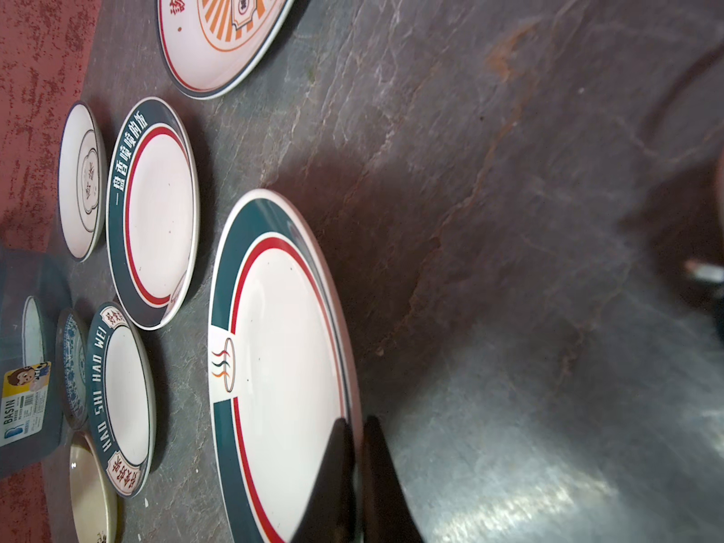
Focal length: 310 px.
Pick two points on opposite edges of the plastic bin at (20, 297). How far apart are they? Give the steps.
True size ~ 32.4 cm
Edges: (21, 250), (21, 469)
Apparent size = 469 - 250 = 219 px
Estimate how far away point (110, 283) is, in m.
0.367
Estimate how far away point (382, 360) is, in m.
0.146
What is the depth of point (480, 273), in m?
0.119
